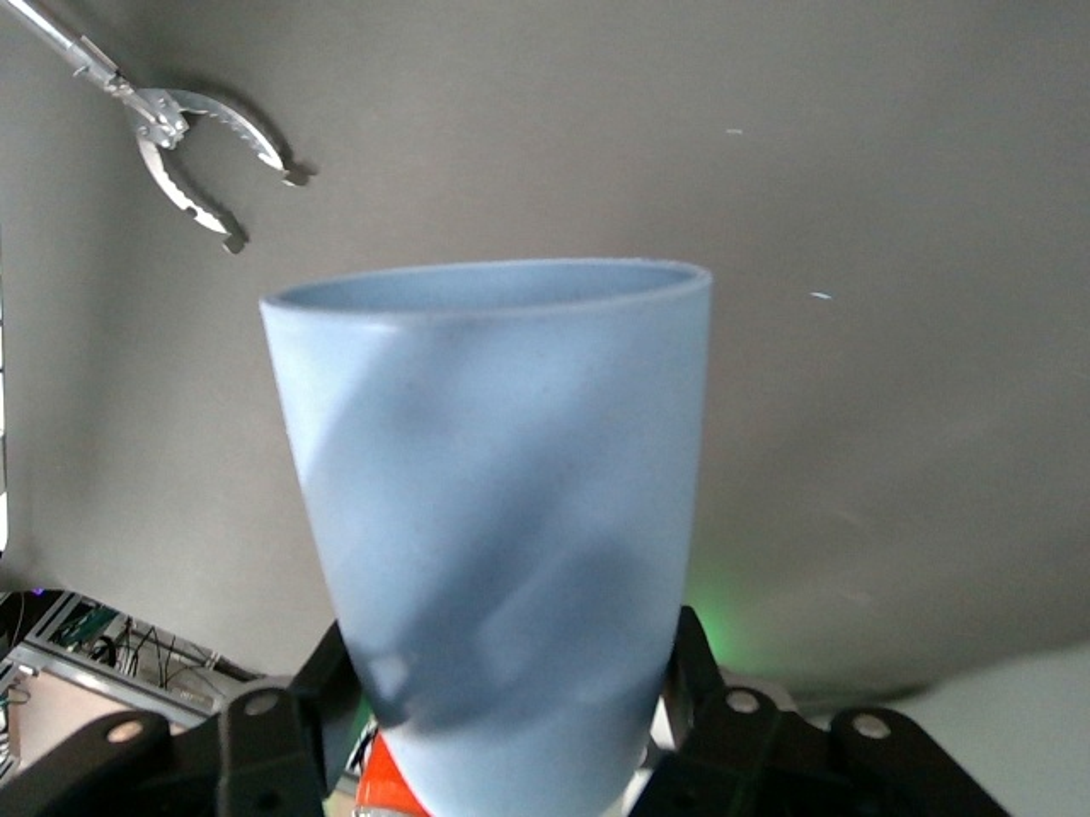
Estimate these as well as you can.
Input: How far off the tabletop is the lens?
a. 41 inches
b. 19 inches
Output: b
